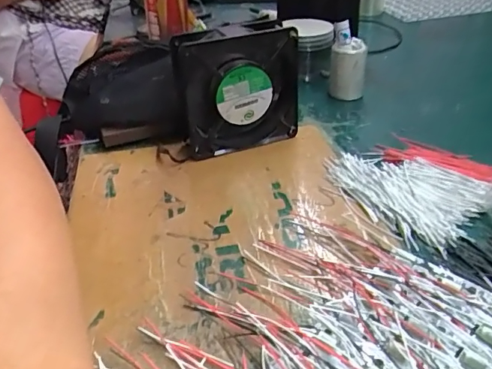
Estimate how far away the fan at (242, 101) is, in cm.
47.1
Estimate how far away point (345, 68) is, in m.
0.538
